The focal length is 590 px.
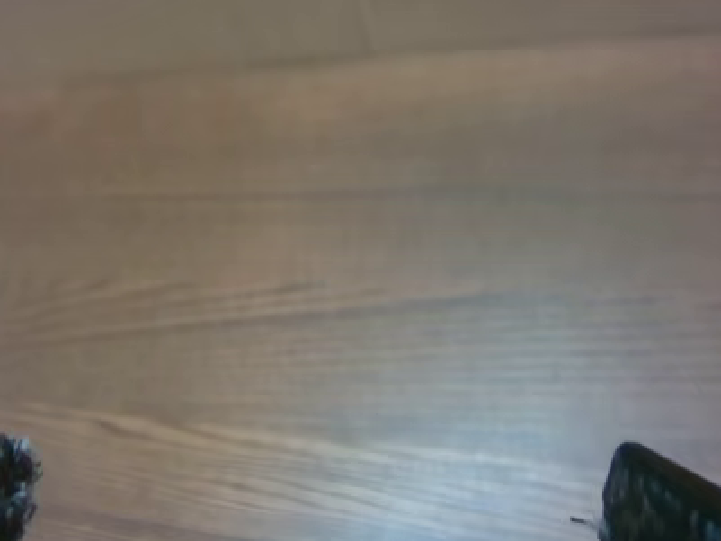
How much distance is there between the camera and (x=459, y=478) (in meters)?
0.394

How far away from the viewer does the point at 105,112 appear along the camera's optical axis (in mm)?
624

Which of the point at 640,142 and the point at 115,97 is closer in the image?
the point at 640,142

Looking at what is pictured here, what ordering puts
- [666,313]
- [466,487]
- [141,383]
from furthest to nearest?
[141,383], [666,313], [466,487]

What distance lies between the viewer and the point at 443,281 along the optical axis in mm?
460

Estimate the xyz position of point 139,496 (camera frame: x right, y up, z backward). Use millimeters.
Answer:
(-165, -169, -428)

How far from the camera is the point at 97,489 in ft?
1.429

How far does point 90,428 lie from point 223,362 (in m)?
0.121

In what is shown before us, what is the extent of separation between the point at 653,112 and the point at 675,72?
4.6 cm

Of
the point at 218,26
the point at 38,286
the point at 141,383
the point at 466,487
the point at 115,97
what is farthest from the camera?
the point at 115,97

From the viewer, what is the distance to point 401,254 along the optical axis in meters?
0.476

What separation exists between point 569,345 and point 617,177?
0.486 feet

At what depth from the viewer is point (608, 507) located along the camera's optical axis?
99 mm

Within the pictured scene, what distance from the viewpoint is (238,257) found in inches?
19.87

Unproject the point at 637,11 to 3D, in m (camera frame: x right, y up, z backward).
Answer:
(0.238, 0.224, -0.509)

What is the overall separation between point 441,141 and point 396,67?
0.104 metres

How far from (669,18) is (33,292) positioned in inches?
24.55

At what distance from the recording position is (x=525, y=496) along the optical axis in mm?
382

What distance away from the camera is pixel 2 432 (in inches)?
18.62

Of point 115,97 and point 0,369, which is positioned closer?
point 0,369

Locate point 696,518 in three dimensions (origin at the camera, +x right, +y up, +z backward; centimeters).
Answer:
(4.2, -3.1, -7.7)

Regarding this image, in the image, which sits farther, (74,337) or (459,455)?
(74,337)

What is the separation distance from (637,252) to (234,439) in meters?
0.329
